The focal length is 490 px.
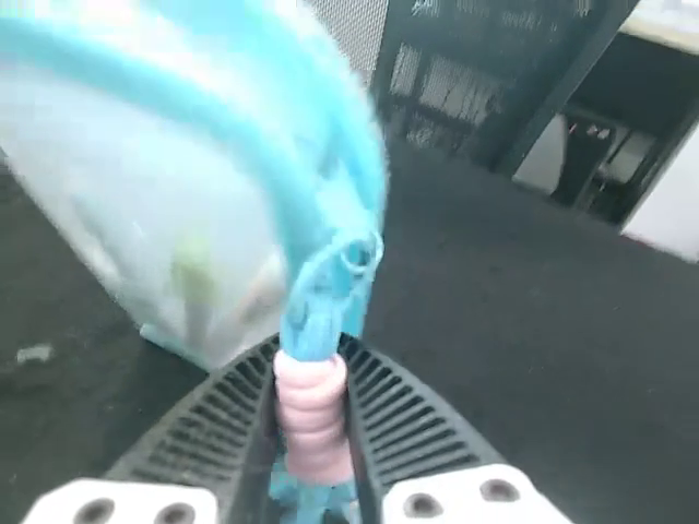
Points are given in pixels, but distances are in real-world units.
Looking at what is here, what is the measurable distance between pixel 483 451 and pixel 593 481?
0.667ft

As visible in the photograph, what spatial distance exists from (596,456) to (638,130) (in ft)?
4.400

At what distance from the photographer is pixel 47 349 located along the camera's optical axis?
262 millimetres

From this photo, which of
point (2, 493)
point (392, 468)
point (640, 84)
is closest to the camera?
point (392, 468)

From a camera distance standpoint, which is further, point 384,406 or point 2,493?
point 2,493

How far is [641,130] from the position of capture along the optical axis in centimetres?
134.2

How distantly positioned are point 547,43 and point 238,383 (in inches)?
16.33

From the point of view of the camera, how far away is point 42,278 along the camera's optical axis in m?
0.294

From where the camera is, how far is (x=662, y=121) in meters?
1.304

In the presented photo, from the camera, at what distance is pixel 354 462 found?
103 mm

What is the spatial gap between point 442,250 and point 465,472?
28.4 cm

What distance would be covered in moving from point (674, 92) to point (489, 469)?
58.25 inches

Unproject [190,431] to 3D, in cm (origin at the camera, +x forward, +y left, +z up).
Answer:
(9.2, 3.1, -3.2)

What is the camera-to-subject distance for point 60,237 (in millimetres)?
319

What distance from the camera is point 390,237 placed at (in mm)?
361

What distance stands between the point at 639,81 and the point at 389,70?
1.082 m

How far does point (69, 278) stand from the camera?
29.7cm

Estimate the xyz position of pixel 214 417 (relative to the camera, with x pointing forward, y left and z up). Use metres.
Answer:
(0.097, 0.028, -0.030)

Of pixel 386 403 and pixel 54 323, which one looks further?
pixel 54 323

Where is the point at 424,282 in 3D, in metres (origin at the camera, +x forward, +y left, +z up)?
(0.332, -0.044, -0.013)

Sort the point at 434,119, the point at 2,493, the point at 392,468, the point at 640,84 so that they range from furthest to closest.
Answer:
the point at 640,84 → the point at 434,119 → the point at 2,493 → the point at 392,468

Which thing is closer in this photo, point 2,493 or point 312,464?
point 312,464

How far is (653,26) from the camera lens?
1.187 metres
